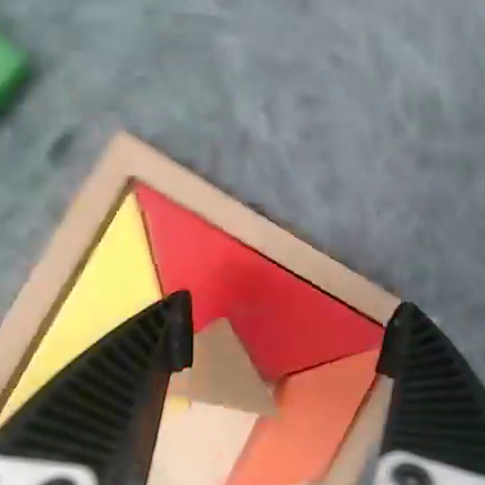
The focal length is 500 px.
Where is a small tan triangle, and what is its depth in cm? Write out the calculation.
Position in the image: (224, 377)
Edge pixels: (220, 405), (235, 333)
Size in the image = sqrt((235 - 220)^2 + (405 - 333)^2) = 74 px
Real size ≈ 2.4 cm
Depth = focal length * real size / size in the image = 500 * 2.4 / 74 = 16.2 cm
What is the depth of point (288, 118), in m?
0.165
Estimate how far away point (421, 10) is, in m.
0.170
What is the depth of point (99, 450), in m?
0.080
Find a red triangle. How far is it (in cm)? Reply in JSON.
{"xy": [291, 327], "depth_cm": 15.8}
